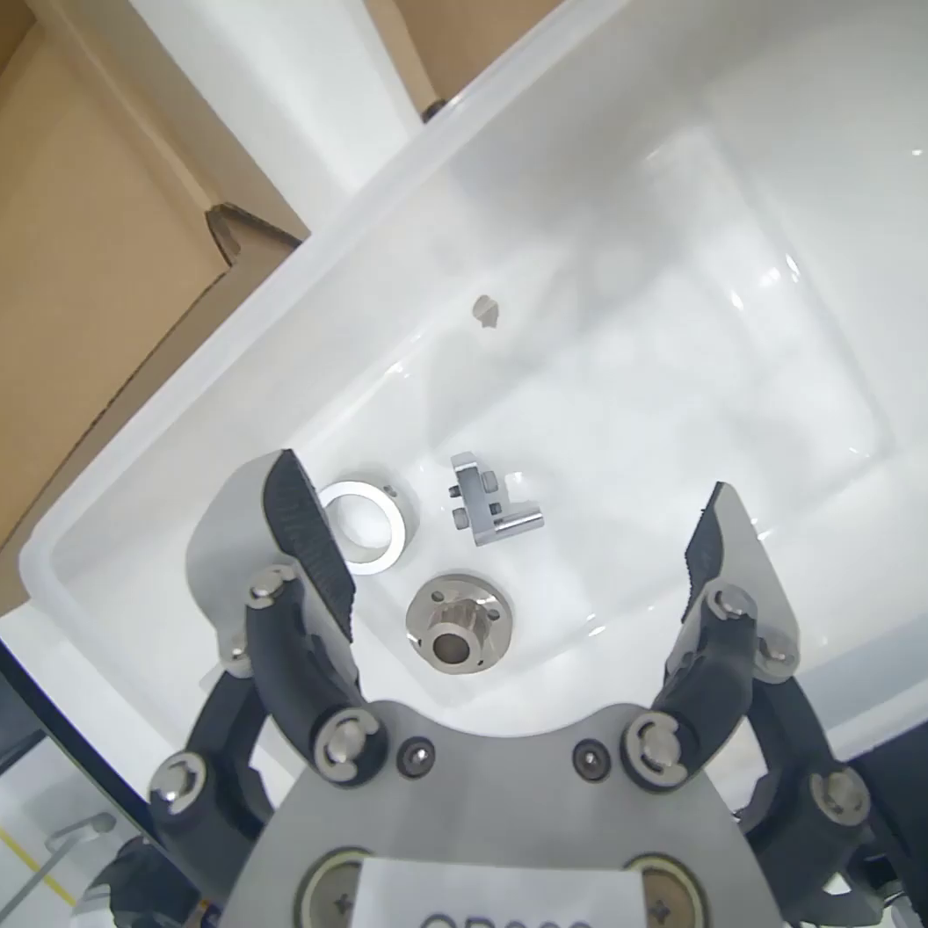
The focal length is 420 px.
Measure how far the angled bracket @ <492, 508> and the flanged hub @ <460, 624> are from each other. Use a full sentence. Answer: The Euclidean distance from the angled bracket @ <492, 508> to the flanged hub @ <460, 624> measures 6 centimetres.
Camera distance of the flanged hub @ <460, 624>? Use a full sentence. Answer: From where the picture was taken, the flanged hub @ <460, 624> is about 20 centimetres away.
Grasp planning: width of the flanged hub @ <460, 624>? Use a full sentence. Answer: The real width of the flanged hub @ <460, 624> is roughly 5 centimetres.
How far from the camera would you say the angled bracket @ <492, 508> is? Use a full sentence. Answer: The angled bracket @ <492, 508> lies at roughly 19 centimetres from the camera.
